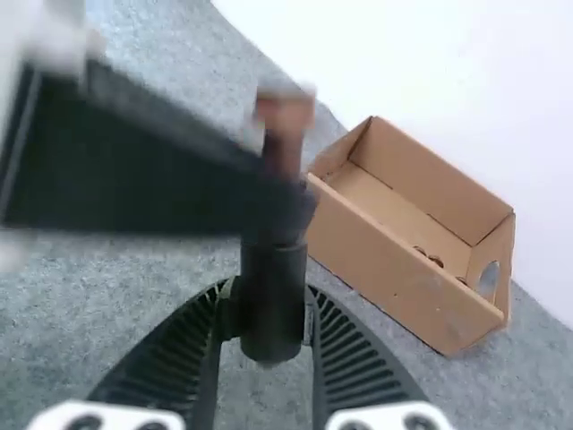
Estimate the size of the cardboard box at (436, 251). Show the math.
True size ≈ 19.9 cm
Edges: (315, 160), (509, 305)
Size in pixels = √((509 - 315)² + (305 - 160)²) = 242 px
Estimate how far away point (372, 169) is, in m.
0.490
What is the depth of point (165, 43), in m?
0.510
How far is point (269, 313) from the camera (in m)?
0.119
